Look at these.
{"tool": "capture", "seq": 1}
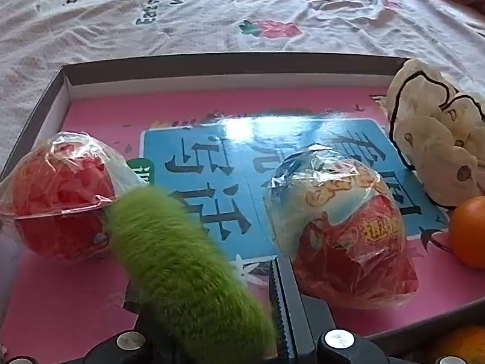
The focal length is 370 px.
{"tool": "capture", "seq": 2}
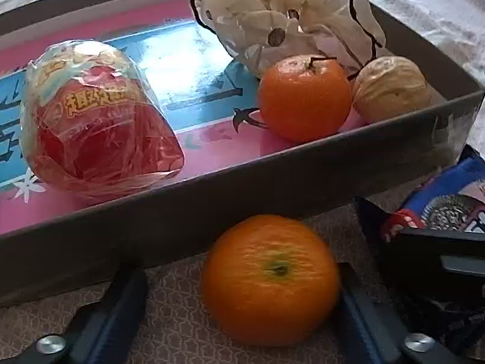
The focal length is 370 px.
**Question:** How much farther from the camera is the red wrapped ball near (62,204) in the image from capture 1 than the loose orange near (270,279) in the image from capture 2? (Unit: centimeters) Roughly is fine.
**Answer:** 3 cm

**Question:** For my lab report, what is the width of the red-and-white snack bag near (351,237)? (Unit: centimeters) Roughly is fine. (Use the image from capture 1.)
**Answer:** About 5 cm

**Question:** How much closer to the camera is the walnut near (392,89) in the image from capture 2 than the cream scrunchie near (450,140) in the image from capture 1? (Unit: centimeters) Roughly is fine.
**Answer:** 5 cm

